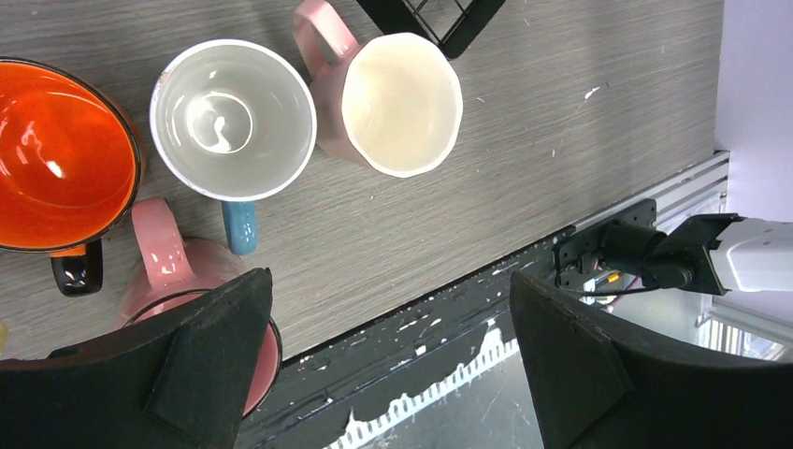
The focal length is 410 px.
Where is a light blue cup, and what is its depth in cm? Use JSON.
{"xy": [232, 114], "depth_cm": 29.6}
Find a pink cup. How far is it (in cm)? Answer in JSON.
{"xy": [188, 267], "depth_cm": 20.8}
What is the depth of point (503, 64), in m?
0.407
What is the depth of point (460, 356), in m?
0.464
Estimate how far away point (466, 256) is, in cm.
43.8
